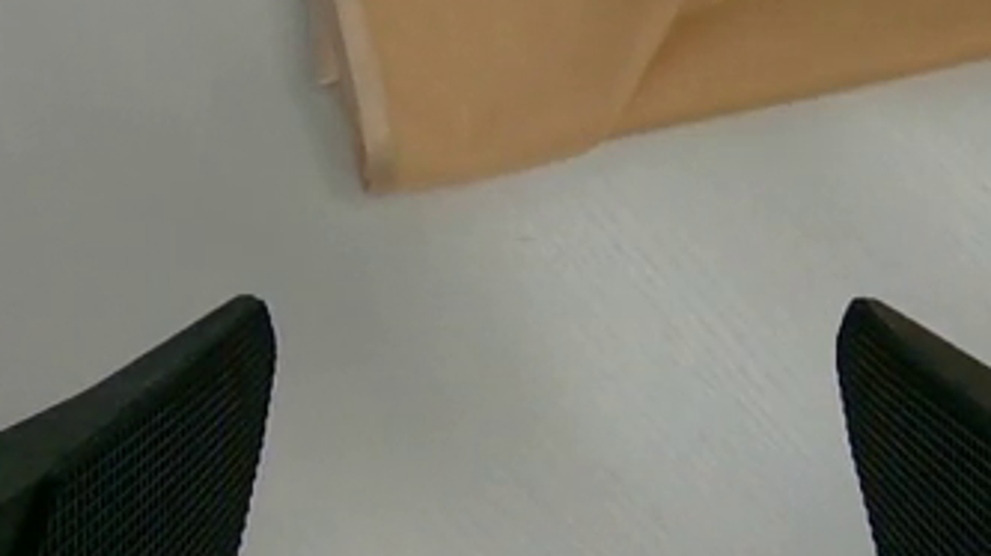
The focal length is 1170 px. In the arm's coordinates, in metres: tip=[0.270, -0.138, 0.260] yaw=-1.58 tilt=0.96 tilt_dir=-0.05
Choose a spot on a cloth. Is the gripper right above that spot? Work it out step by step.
Cloth: pixel (525, 13)
Spot straight below the gripper: (510, 298)
Gap right in the image ≈ 0.003 m
Gap up in the image ≈ 0.092 m
Image right, in the arm's axes = (cos(yaw), sin(yaw)) = (cos(-1.58), sin(-1.58)) = (-0.009, -1.000)
Image up, in the arm's axes = (-sin(yaw), cos(yaw)) = (1.000, -0.009)
Move = gap right × image right + gap up × image up = 0.003 × (-0.009, -1.000) + 0.092 × (1.000, -0.009) = (0.092, -0.004) m
New position = tip + move = (0.270, -0.138) + (0.092, -0.004) = (0.362, -0.142) m
Distance to move = √(0.092² + (-0.004)²) = 0.092 m
Lined up (within 0.02 m)? 0.092 ≥ 0.02, so no
